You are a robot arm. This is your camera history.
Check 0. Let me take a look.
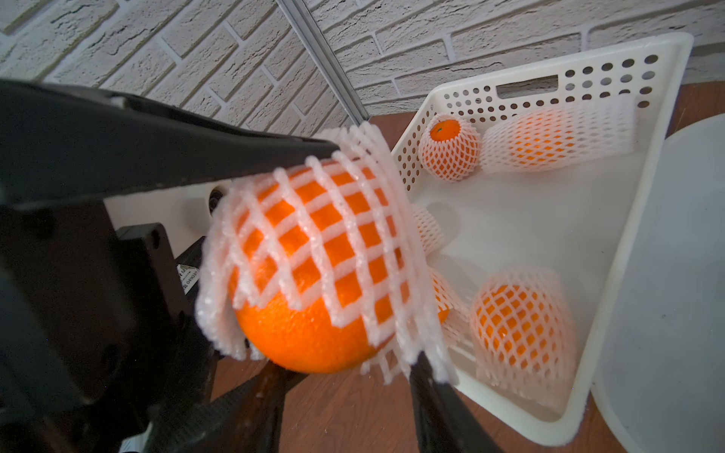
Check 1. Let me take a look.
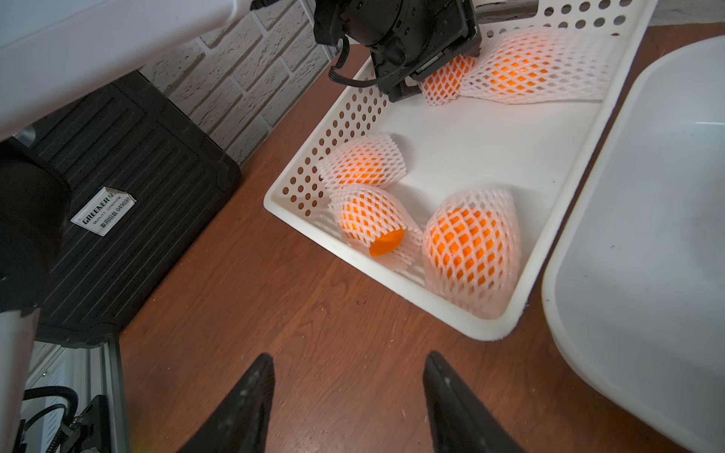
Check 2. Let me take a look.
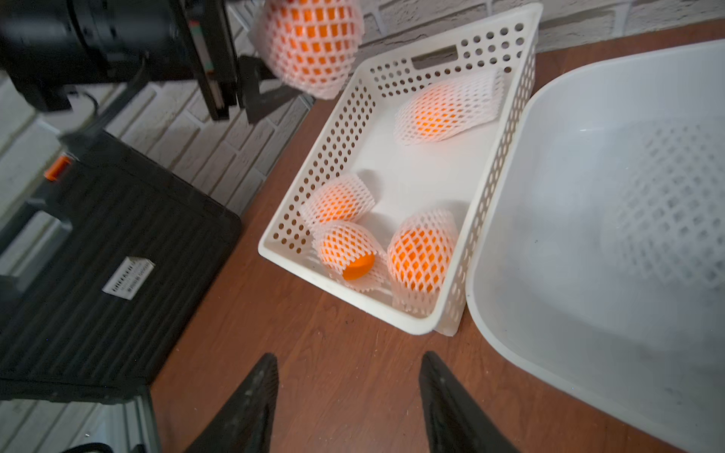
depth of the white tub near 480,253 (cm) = 19
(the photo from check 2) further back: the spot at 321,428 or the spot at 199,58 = spot at 321,428
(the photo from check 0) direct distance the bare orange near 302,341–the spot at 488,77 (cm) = 39
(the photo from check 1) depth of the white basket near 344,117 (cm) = 33
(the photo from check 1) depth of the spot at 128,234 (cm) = 38
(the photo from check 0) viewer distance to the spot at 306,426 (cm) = 30
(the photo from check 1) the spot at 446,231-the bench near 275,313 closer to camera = spot at 446,231
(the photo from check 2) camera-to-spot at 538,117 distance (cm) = 24
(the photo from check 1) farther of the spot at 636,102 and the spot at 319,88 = spot at 319,88
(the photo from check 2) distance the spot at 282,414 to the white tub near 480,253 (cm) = 28
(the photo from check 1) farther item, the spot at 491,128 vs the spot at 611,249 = spot at 491,128
